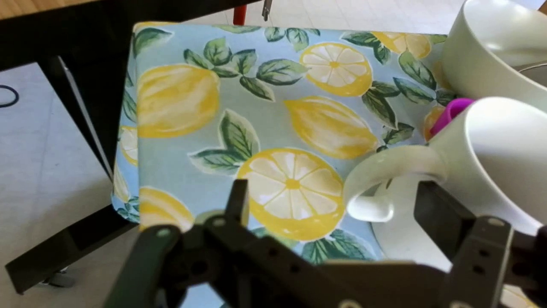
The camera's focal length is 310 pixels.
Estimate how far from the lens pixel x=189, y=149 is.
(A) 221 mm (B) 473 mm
(A)
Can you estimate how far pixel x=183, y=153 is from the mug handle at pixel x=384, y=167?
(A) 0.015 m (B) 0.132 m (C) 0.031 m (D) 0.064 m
(B)
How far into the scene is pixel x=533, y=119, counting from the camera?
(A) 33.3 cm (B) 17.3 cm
(B)
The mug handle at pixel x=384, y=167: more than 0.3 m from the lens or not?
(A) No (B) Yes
(A)
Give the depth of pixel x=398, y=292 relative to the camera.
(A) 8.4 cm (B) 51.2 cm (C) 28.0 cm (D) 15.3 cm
(A)
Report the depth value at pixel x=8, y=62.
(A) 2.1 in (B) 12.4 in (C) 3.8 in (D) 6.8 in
(B)
